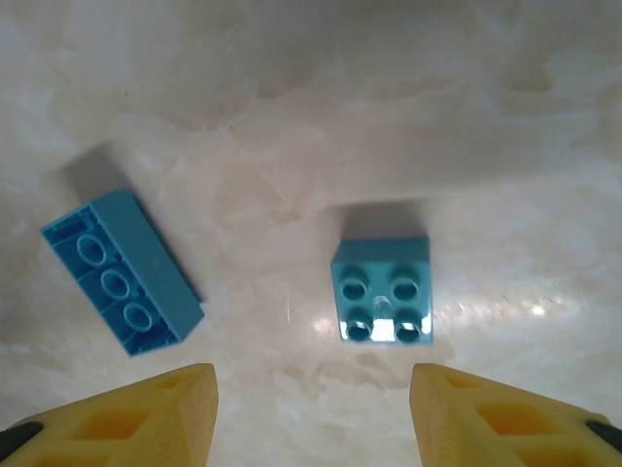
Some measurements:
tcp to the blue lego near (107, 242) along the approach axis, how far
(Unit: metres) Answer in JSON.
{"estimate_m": 0.061}

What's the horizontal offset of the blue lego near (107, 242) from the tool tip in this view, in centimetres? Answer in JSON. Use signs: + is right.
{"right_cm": -7.8}

